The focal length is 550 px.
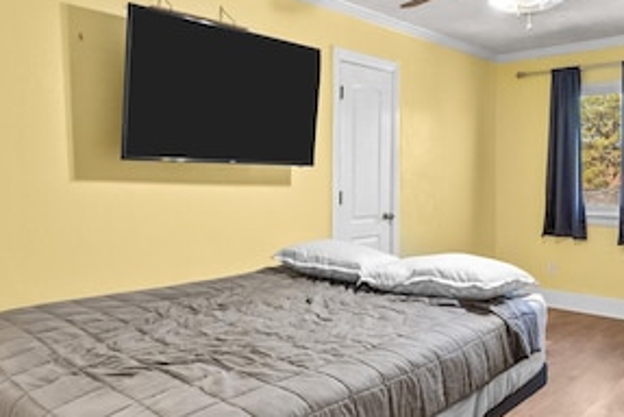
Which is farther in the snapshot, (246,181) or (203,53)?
(246,181)

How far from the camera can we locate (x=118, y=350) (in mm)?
1902

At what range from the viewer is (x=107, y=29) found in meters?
2.73

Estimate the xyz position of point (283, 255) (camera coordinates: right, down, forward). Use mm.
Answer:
(-172, 264, 3326)

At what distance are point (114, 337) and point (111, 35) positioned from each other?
5.08ft

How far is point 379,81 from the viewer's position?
4.32 metres

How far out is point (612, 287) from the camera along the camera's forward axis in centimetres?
505

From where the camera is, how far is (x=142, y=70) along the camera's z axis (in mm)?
2716

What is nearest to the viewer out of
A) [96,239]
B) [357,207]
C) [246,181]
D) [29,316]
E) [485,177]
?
[29,316]

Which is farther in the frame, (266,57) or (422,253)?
(422,253)

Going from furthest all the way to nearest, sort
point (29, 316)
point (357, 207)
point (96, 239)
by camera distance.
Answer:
point (357, 207) > point (96, 239) > point (29, 316)

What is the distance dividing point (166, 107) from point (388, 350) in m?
1.69

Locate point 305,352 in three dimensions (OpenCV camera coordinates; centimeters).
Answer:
(-2, 47, 188)

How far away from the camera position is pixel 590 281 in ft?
16.9

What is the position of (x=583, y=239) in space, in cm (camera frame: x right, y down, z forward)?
(251, 27, 518)

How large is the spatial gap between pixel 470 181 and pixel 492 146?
0.57 meters

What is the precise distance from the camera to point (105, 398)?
150 cm

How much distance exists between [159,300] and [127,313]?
10.2 inches

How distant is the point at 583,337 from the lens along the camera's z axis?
443 cm

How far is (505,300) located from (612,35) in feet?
11.2

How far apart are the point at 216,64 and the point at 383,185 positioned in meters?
1.88

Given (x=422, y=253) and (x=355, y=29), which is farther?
(x=422, y=253)

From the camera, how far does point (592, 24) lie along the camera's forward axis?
14.7ft
